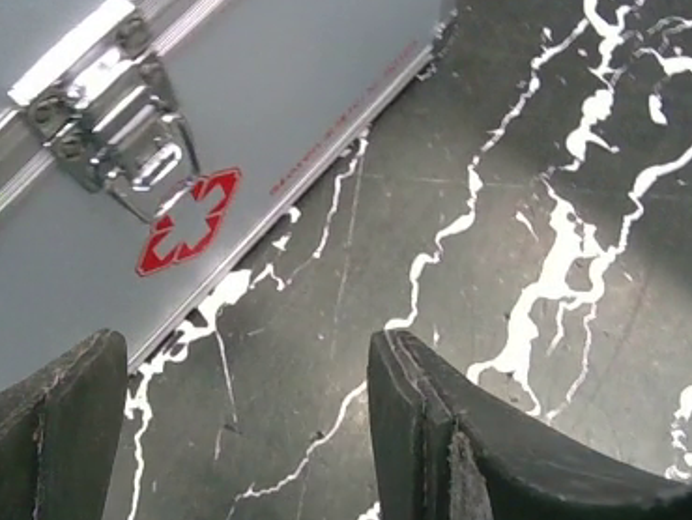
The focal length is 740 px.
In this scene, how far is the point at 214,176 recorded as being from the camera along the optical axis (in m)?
0.201

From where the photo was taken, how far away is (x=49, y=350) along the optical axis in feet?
0.624

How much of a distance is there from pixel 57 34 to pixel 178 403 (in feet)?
0.461

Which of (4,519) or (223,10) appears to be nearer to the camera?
(4,519)

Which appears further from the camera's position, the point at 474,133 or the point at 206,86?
the point at 474,133

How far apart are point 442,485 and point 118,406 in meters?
0.072

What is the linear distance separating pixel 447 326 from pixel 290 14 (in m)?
0.111

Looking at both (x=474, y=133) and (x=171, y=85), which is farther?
(x=474, y=133)

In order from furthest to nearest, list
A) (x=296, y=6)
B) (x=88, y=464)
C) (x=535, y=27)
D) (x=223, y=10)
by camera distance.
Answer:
(x=535, y=27) > (x=296, y=6) > (x=223, y=10) > (x=88, y=464)

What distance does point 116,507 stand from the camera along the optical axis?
22.5cm

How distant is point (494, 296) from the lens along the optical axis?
0.793 ft

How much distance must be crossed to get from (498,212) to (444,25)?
2.75 inches

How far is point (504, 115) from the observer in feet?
0.870

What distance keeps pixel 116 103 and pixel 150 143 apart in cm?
1.6

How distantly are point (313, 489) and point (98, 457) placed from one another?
11.5 cm

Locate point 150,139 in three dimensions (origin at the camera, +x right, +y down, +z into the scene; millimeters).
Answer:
(-41, -25, 152)

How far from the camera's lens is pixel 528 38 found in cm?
27.6

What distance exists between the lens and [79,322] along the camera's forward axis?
0.193 metres

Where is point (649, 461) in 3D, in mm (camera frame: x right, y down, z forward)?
(88, 59, 221)

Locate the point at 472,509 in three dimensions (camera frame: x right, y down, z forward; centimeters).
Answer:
(1.3, 2.6, 7.6)

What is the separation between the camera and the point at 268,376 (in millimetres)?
237

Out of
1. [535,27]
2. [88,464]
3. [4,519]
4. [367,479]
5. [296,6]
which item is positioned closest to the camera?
[4,519]

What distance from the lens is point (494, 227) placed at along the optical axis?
0.821 feet
